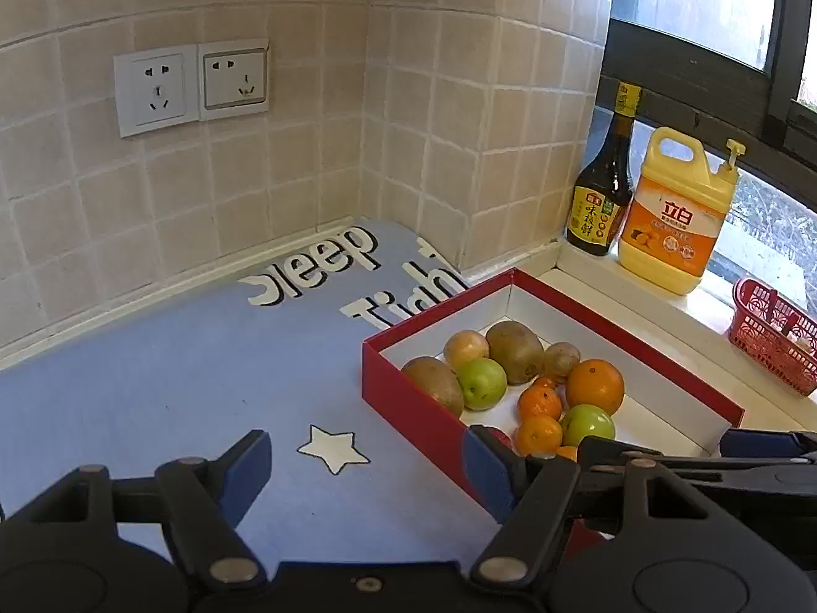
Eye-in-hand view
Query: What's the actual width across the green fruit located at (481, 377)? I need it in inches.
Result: Best guess: 1.7 in.
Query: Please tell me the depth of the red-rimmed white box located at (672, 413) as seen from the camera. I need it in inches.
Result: Maybe 15.2 in.
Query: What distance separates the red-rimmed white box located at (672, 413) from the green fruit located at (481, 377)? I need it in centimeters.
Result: Somewhere around 21.3 cm.
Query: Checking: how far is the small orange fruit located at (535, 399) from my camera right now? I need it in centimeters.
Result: Roughly 38.1 cm.
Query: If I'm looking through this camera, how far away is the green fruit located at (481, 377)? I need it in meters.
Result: The camera is 0.392 m from the green fruit located at (481, 377).
